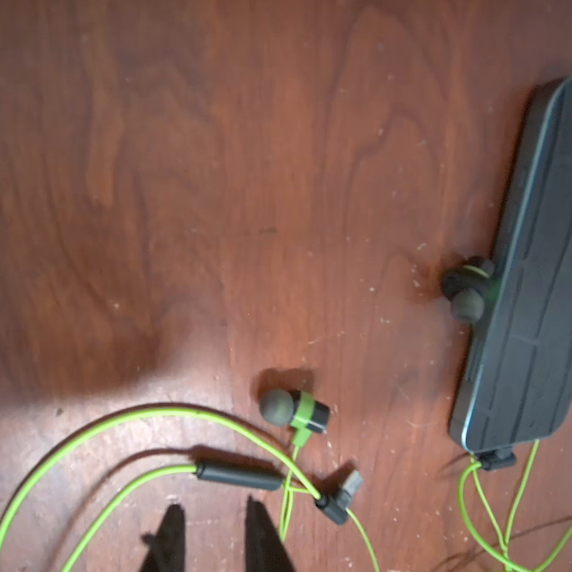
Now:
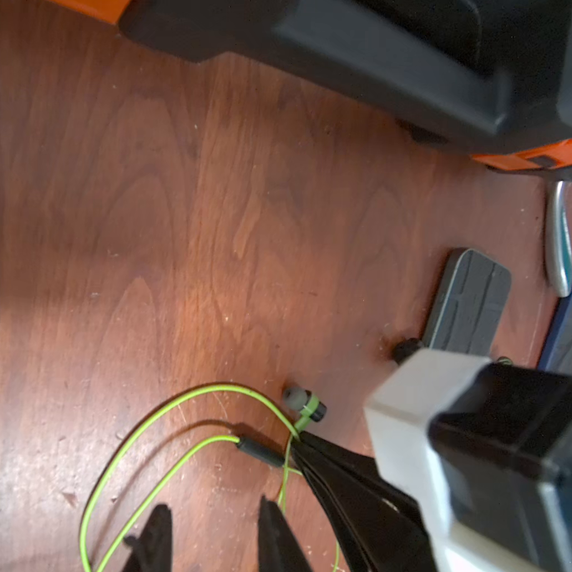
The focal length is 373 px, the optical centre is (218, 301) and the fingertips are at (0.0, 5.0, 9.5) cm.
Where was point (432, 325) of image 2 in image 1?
[509, 228]
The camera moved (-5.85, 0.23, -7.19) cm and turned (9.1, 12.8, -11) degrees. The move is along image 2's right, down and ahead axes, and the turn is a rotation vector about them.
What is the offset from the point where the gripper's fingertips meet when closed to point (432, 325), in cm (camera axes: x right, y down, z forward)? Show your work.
Match in image 1: (509, 228)
Lens distortion: small
With the camera's turn undone = (509, 228) rotated by (-9.1, -12.8, 11) degrees = (394, 335)
Parallax in x = 394 - 432 = -38 px
Pixels from centre = 394 - 218 = 176 px
Depth = (focal length * move right - pixels from centre * move ahead) / parallax = (373 * (-5.85) - 176 * (-7.19)) / (-38) = (-2182.05 - (-1265.44)) / (-38) = -916.61 / (-38) = 24.1 cm
Right of the camera = (x - centre x) * depth / focal length = (432 - 218) * 24.1 / 373 = 13.8 cm
Down from the camera = (y - centre y) * depth / focal length = (325 - 301) * 24.1 / 373 = 1.6 cm
Offset = (right, down, depth) - fingertips = (13.8, 1.6, 24.1) - (0.0, 5.0, 9.5) = (13.8, -3.4, 14.6) cm
Between the fingers? no
